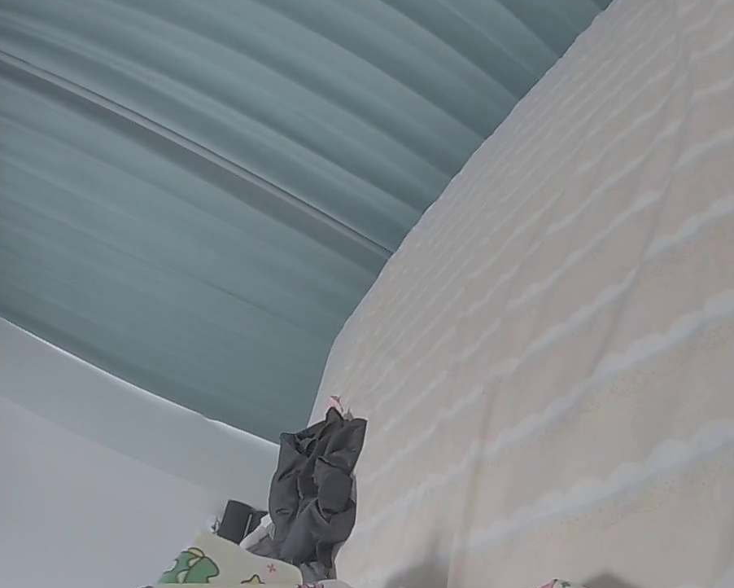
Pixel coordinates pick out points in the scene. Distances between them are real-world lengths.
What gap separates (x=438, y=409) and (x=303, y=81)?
4.519 ft

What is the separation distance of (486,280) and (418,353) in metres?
0.178

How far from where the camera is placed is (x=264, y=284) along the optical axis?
2.016 meters

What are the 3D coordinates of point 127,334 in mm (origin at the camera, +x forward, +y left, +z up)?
(2356, 1339, -153)

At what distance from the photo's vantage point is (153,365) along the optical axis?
2459 millimetres

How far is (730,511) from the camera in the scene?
0.385ft

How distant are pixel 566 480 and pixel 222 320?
213.5 centimetres

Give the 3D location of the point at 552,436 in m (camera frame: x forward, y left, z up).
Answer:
(0.262, -0.126, -0.096)

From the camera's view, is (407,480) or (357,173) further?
(357,173)

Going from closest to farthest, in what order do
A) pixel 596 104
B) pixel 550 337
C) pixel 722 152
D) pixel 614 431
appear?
pixel 614 431 < pixel 722 152 < pixel 550 337 < pixel 596 104

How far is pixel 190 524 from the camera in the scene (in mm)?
2270

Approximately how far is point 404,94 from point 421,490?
1374mm

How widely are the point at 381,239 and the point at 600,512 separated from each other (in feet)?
5.366

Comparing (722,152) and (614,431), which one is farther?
(722,152)

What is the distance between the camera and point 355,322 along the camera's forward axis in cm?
148.1

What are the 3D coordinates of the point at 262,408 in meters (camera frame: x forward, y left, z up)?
(2.537, 0.642, -0.645)

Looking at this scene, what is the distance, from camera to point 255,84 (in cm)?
153.1

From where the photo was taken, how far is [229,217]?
184.0 centimetres

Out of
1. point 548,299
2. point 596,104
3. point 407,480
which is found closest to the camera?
point 548,299

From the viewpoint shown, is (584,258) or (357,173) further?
(357,173)

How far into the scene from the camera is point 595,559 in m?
0.171

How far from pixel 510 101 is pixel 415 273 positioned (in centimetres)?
79.6

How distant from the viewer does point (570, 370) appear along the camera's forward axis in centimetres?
28.3
